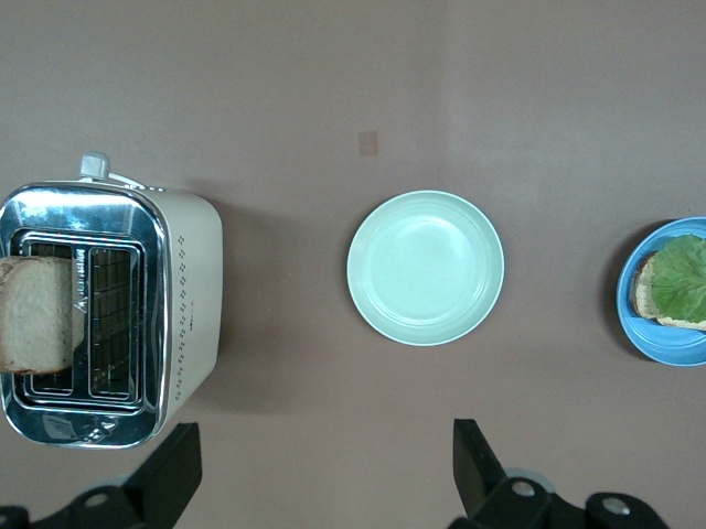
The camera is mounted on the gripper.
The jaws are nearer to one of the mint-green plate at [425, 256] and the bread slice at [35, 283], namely the bread slice.
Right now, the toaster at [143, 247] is 28.3 cm from the gripper tips.
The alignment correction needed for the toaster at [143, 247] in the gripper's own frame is 17.5 cm to the left and 6.3 cm up.
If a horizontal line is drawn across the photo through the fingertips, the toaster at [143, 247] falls above it.
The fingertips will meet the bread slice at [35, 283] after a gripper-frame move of 25.9 cm to the left, 3.3 cm up and 19.4 cm forward.
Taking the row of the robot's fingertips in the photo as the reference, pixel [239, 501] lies below it.
